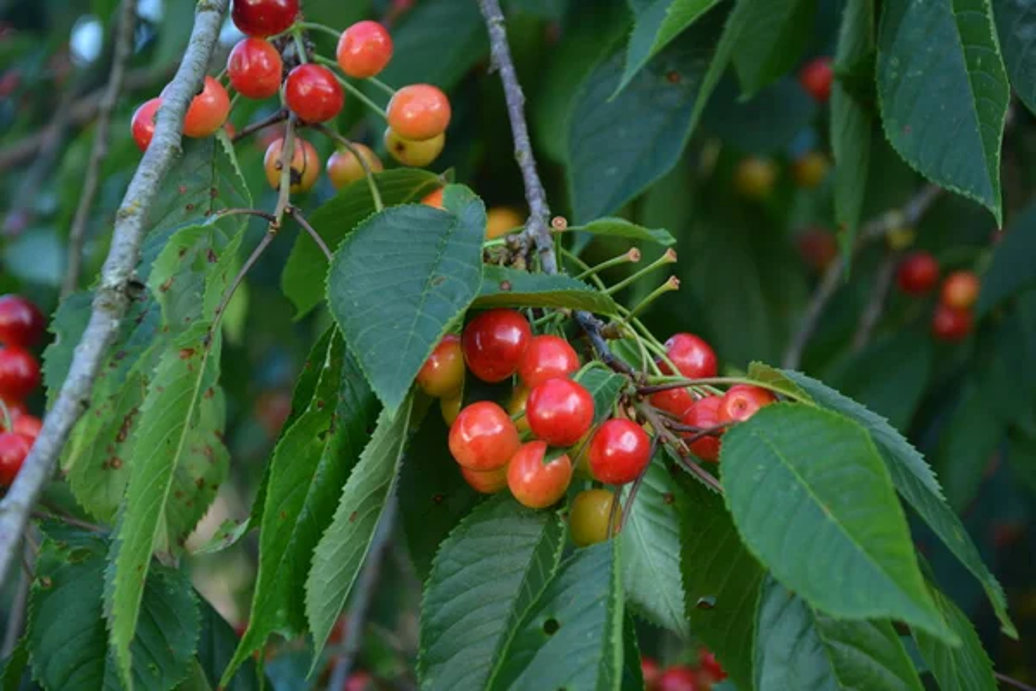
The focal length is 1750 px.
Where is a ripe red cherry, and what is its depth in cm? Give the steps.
Pixel: (496, 344)
Edges: (477, 375), (515, 311)
Size in pixels = √((515 - 477)² + (375 - 311)²) = 74 px
Actual size ≈ 1.9 cm
Distance from the camera = focal length × actual size / size in pixels = 1750 × 1.9 / 74 = 44.9 cm
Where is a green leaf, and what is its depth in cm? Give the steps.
Pixel: (304, 494)
Edges: (221, 684), (339, 335)
Size in pixels = √((339 - 221)² + (684 - 335)²) = 368 px
Actual size ≈ 9.3 cm
Distance from the camera = focal length × actual size / size in pixels = 1750 × 9.3 / 368 = 44.2 cm
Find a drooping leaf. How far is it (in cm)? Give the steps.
Pixel: (915, 488)
Edges: (788, 370), (1016, 633)
Size in pixels = √((1016 - 788)² + (633 - 370)²) = 348 px
Actual size ≈ 8.6 cm
Distance from the camera = focal length × actual size / size in pixels = 1750 × 8.6 / 348 = 43.2 cm
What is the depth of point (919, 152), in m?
0.515
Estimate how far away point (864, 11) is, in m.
0.564
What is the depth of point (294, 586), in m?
0.436
